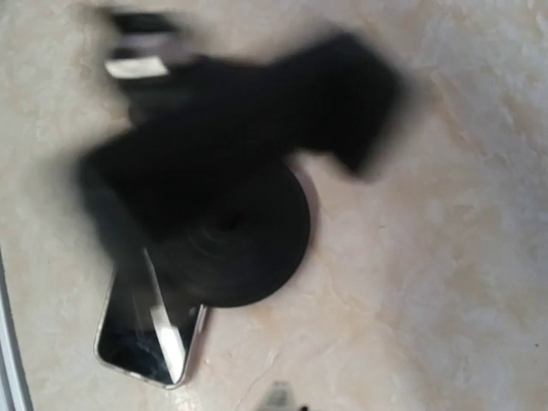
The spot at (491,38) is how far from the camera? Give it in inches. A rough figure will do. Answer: around 12 inches
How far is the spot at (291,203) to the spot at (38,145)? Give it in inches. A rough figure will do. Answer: around 9 inches
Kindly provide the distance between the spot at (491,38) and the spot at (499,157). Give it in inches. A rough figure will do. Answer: around 4 inches
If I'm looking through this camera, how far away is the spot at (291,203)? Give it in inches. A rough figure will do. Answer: around 12 inches
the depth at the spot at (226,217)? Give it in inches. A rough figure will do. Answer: around 12 inches
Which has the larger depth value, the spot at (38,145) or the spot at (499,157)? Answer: the spot at (38,145)
